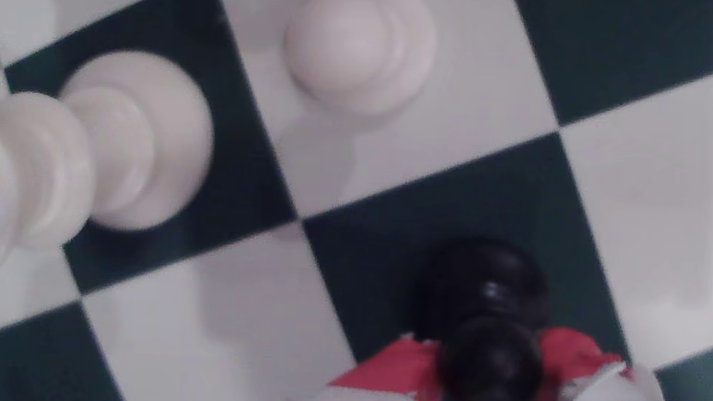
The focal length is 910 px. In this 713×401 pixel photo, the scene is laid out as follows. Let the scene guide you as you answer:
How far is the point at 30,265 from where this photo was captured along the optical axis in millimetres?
130

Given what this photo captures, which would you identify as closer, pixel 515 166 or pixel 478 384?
pixel 478 384

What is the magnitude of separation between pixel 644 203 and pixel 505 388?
0.124 feet

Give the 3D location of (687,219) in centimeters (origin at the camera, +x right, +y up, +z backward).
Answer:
(4.5, -0.3, -11.7)

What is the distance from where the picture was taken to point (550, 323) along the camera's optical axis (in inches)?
4.77

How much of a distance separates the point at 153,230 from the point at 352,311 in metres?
0.031

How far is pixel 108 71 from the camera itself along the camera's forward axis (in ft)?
0.375

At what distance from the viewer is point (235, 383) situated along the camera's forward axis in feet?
0.422

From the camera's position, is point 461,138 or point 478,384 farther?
point 461,138

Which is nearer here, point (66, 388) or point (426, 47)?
point (426, 47)

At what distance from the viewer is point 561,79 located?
0.116 metres

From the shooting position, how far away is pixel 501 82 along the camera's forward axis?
0.383ft

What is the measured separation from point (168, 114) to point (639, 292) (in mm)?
68

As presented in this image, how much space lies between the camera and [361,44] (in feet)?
0.294

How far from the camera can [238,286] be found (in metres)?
0.126

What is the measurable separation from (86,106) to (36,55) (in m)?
0.024

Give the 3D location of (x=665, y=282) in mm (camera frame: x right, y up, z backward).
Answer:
(42, -12, -119)

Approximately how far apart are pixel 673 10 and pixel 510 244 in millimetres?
39

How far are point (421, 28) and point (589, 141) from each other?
0.027 metres

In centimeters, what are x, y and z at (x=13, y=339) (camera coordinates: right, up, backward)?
(-5.6, -2.2, -13.3)

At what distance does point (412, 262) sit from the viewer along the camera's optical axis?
12.2 centimetres
